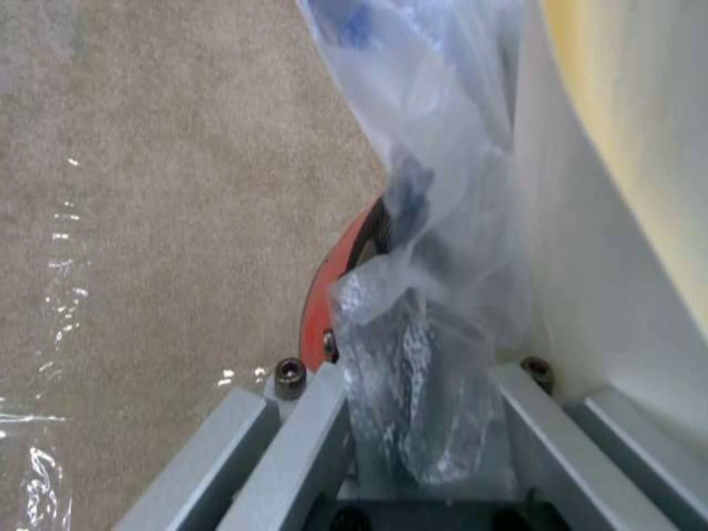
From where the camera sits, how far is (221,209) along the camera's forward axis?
507 millimetres

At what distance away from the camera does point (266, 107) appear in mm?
600

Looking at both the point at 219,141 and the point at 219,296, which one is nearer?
the point at 219,296

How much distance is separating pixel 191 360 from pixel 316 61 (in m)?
0.470

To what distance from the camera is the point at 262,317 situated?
475mm

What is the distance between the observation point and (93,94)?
0.498 metres

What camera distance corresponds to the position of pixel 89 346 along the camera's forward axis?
1.301ft

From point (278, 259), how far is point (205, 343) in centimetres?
12.9

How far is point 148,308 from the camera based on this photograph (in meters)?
0.431

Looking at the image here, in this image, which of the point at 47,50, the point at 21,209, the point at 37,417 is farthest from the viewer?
the point at 47,50

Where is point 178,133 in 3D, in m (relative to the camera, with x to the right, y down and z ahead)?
(-0.255, -0.143, 0.525)

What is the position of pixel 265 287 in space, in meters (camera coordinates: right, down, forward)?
(-0.119, 0.024, 0.491)

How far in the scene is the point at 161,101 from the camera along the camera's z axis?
20.93 inches

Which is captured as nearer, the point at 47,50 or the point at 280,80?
the point at 47,50

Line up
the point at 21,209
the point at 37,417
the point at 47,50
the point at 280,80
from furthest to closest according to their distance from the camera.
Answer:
1. the point at 280,80
2. the point at 47,50
3. the point at 21,209
4. the point at 37,417

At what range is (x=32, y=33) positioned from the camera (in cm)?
49.5

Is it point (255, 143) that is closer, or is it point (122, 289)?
point (122, 289)

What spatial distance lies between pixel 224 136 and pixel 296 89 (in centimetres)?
15.5

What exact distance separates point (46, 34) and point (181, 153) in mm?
222

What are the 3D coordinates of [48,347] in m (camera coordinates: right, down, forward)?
(-0.327, 0.067, 0.383)

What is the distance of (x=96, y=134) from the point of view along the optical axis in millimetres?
479

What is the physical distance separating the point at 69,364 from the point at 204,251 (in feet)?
0.561

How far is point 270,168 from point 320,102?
15.6cm
